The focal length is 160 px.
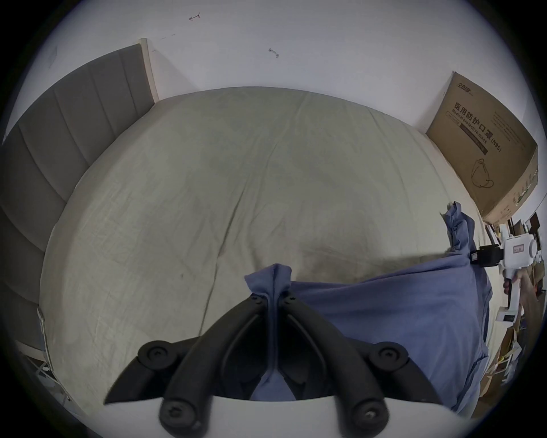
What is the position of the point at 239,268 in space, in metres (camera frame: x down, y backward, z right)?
(0.051, -0.162, -0.036)

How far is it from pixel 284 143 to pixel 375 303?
29.1 centimetres

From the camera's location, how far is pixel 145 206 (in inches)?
7.65

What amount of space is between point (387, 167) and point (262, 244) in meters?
0.309

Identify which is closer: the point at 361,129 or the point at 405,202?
the point at 405,202

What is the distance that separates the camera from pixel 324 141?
301mm

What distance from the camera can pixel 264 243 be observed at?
0.179 m

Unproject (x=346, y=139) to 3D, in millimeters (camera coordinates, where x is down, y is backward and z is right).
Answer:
(-185, -320, 167)

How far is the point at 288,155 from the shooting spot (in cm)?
26.5

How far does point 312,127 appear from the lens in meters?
0.333

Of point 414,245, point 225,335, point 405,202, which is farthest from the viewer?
point 405,202

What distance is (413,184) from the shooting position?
266mm

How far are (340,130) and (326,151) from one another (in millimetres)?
128

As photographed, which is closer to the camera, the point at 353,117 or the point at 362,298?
the point at 362,298

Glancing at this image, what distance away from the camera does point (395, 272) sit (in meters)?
0.165

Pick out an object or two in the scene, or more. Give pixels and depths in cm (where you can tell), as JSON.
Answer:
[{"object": "blue short-sleeved cotton shirt", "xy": [385, 320], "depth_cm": 13.0}, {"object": "grey padded headboard", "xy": [73, 125]}]

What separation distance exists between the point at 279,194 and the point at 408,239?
0.697 ft

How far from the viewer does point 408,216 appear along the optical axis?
0.216m
